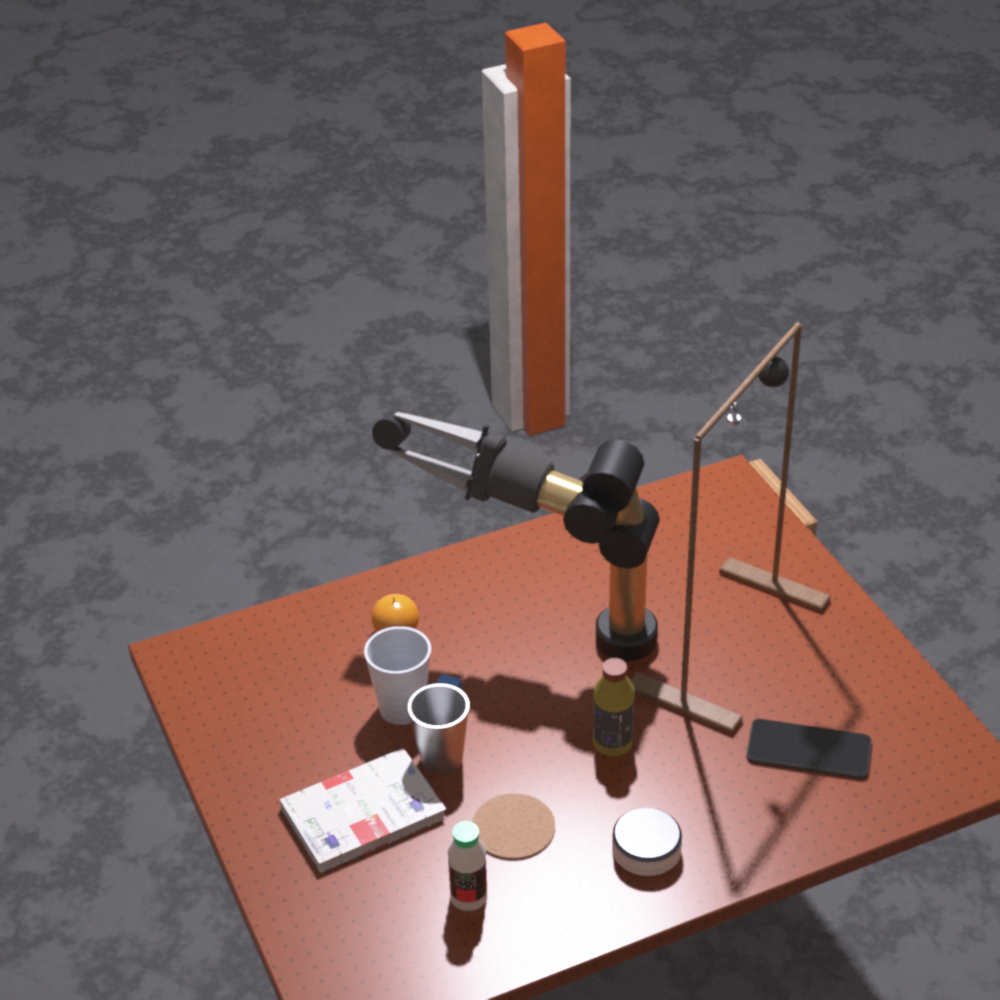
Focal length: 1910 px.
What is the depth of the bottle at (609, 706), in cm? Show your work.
Physical size ≈ 4.9 cm
Edge pixels: (594, 706), (633, 707)
Size in pixels = √((633 − 594)² + (707 − 706)²) = 39 px
Depth = focal length × physical size / size in pixels = 1910 × 4.9 / 39 = 240.0 cm
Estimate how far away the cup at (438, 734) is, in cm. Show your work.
Physical size ≈ 11.5 cm
Edge pixels: (438, 684), (438, 774)
Size in pixels = 774 − 684 = 90 px
Depth = focal length × physical size / size in pixels = 1910 × 11.5 / 90 = 244.1 cm
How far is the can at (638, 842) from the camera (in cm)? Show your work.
Physical size ≈ 8.3 cm
Edge pixels: (612, 842), (681, 842)
Size in pixels = 681 − 612 = 69 px
Depth = focal length × physical size / size in pixels = 1910 × 8.3 / 69 = 229.8 cm
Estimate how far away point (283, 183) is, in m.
5.116
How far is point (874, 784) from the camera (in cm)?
242.8
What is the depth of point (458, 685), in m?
2.559
